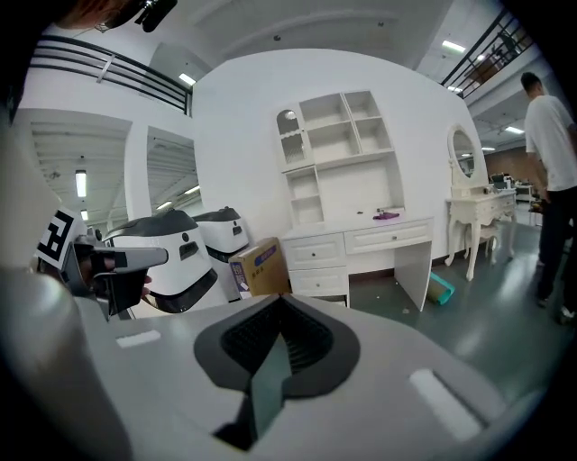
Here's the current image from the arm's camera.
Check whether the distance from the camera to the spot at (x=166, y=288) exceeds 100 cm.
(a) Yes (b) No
b
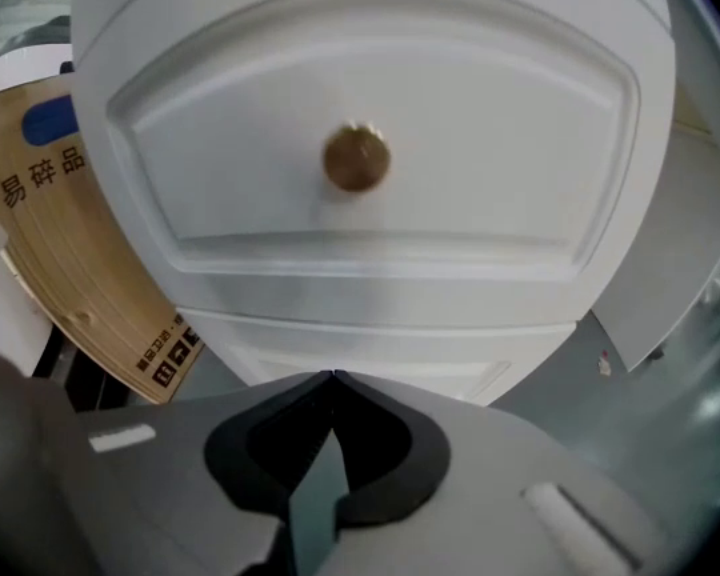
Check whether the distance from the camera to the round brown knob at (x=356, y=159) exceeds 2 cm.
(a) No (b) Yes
b
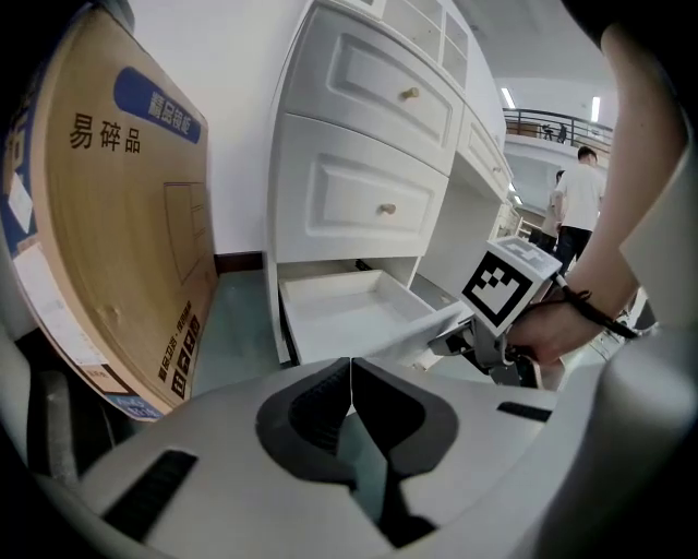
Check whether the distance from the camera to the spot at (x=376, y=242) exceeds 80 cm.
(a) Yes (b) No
b
